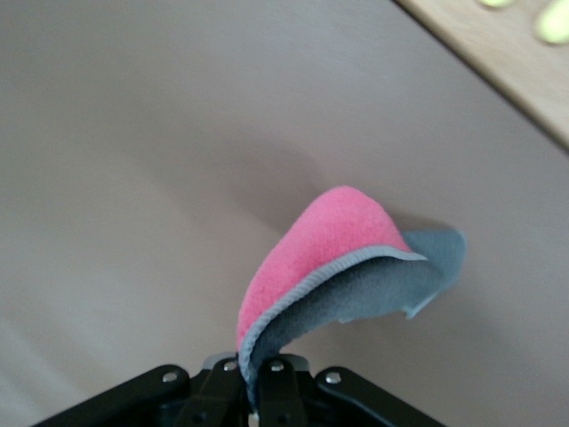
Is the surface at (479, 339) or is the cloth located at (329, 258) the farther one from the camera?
the surface at (479, 339)
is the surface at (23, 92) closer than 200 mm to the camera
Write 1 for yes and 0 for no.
0
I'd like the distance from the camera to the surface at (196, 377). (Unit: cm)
approx. 11.9 cm
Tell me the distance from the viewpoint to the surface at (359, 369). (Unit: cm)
approx. 32.5 cm
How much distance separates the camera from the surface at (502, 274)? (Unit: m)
approx. 0.279 m
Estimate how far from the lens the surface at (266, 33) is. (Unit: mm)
approx. 273 mm
